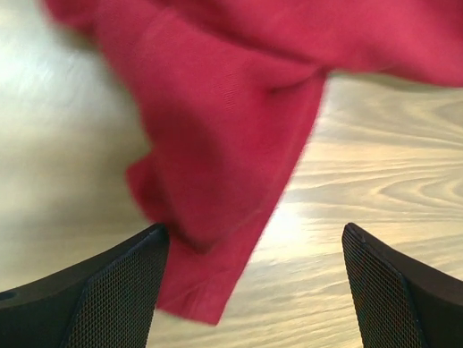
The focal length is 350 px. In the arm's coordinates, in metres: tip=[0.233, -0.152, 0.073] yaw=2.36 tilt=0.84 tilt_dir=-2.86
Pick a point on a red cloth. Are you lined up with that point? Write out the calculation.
Red cloth: pixel (224, 55)
Going straight down, the gripper lands at: (228, 218)
Error right in the image ~ -0.001 m
Error up in the image ~ 0.076 m
Image right, in the arm's axes = (cos(yaw), sin(yaw)) = (cos(2.36), sin(2.36)) = (-0.710, 0.704)
Image up, in the arm's axes = (-sin(yaw), cos(yaw)) = (-0.704, -0.710)
Move = error right * image right + error up * image up = -0.001 * (-0.710, 0.704) + 0.076 * (-0.704, -0.710) = (-0.053, -0.055) m
New position = tip + move = (0.233, -0.152) + (-0.053, -0.055) = (0.180, -0.207) m
Length of the move = sqrt((-0.053)**2 + (-0.055)**2) = 0.076 m
Lined up (within 0.02 m)? 0.076 >= 0.02, so no
